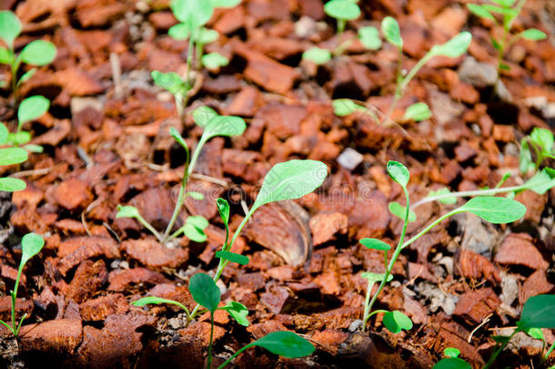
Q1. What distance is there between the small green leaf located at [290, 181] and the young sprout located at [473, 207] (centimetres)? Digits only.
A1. 6.1

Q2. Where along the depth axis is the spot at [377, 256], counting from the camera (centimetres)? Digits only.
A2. 21.9

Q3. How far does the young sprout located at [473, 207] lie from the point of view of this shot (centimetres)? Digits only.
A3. 18.4

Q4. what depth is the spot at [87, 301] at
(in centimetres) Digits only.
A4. 19.4

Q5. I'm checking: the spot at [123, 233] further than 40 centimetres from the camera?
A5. Nope.

